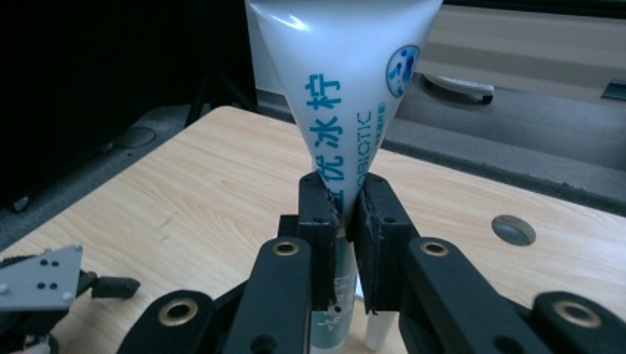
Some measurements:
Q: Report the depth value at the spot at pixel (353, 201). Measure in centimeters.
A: 9.3 centimetres from the camera.
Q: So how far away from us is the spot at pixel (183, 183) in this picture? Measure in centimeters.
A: I'd estimate 48.2 centimetres.
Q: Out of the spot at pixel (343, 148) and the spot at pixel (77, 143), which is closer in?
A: That's the spot at pixel (343, 148).
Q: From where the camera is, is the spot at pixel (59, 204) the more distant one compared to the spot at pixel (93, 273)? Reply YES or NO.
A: YES
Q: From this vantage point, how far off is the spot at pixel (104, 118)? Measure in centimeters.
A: I'd say 141.8 centimetres.
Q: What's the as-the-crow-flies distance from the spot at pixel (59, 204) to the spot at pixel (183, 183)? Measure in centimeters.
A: Straight line: 122.9 centimetres.
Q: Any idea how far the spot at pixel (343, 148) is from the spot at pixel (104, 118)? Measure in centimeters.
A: It's about 165.3 centimetres.
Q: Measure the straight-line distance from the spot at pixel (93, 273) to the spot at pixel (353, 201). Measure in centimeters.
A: About 33.5 centimetres apart.
